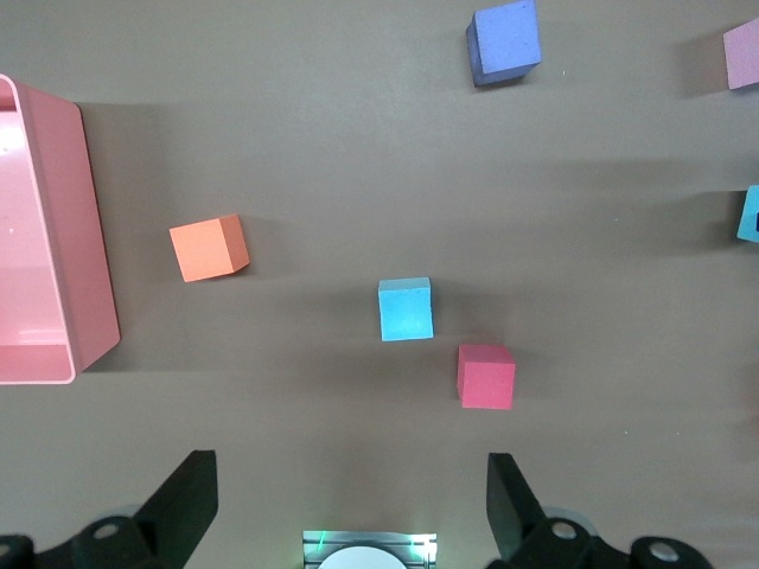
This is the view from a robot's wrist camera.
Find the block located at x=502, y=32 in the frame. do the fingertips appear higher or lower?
In the frame, the fingertips appear lower than the block located at x=502, y=32.
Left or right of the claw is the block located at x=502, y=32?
I'd say right.
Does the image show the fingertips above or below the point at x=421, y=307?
In the image, the fingertips are below the point at x=421, y=307.
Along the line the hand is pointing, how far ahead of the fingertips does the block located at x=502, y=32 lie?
31.0 cm ahead.
